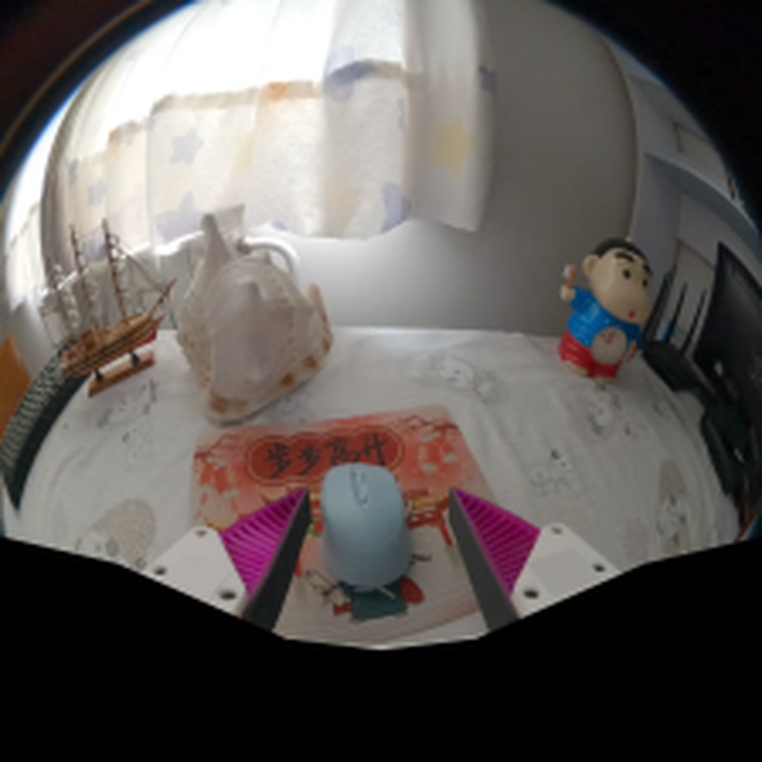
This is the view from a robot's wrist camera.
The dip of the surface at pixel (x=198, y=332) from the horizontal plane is 69 deg.
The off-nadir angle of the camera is 49 deg.
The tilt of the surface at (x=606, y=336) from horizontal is 87 deg.
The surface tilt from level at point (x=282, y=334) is 86 deg.
